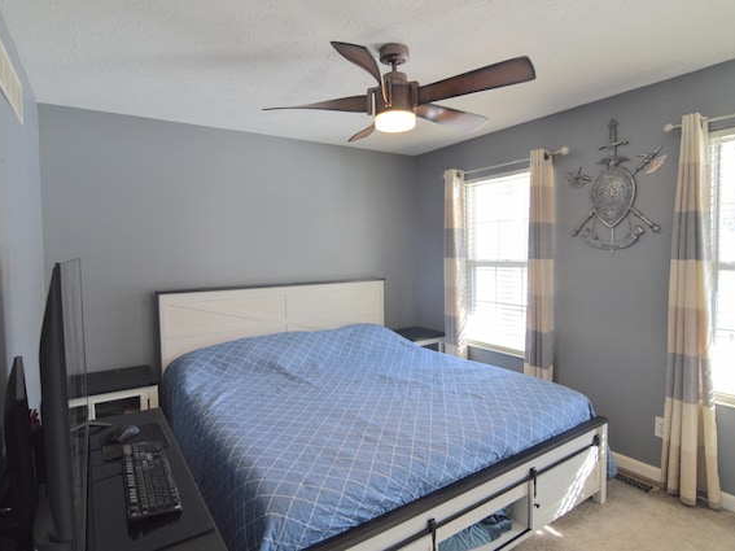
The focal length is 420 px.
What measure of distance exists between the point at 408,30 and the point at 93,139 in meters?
2.23

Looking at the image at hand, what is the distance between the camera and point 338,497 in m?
1.46

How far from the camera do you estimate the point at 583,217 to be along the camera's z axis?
9.78ft

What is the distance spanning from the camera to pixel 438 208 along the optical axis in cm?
411

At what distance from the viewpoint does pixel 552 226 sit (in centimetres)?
312

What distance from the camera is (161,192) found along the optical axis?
9.95ft

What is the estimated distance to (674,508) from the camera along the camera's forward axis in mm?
2368

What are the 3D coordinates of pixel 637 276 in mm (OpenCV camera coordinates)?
(1738, 8, 2734)

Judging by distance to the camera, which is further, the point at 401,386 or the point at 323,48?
the point at 401,386

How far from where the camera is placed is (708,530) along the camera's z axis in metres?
2.20

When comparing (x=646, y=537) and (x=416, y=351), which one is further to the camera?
(x=416, y=351)

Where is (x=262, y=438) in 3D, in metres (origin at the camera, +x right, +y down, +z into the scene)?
(-0.46, 0.71, 1.82)

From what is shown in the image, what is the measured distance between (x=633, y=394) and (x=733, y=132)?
165 centimetres

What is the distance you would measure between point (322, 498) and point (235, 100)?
92.8 inches

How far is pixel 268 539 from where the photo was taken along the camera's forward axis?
51.2 inches

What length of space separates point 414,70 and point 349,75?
36 centimetres

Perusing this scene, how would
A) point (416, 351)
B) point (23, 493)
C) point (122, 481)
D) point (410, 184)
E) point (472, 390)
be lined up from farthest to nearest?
1. point (410, 184)
2. point (416, 351)
3. point (472, 390)
4. point (122, 481)
5. point (23, 493)

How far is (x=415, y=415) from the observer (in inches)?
82.5

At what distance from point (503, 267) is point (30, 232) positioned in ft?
10.7

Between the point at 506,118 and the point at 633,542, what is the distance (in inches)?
109

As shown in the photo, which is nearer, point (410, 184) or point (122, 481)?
point (122, 481)

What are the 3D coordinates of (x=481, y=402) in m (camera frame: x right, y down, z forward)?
(0.60, 0.67, 2.22)

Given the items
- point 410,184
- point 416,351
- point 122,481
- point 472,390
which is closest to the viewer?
point 122,481
